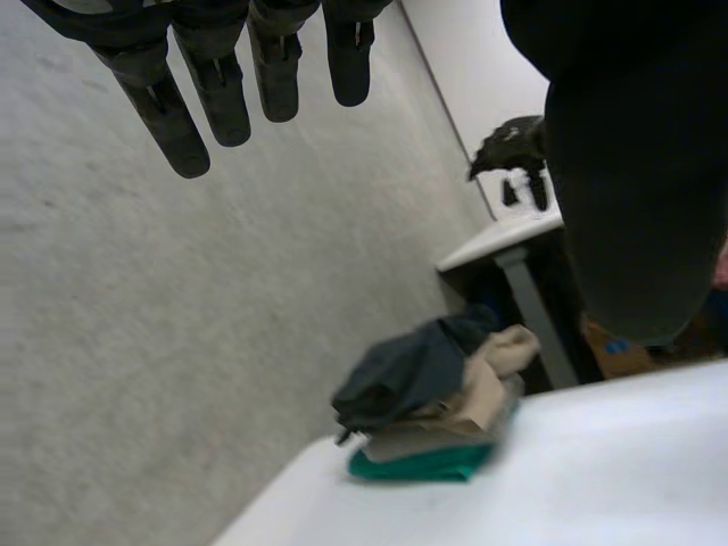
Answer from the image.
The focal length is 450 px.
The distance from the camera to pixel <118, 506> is 24.5 inches.
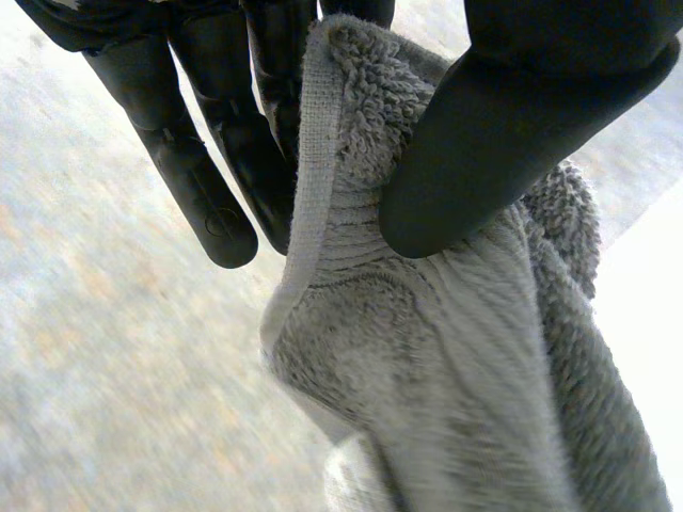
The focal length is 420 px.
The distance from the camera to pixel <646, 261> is 22.4 inches.
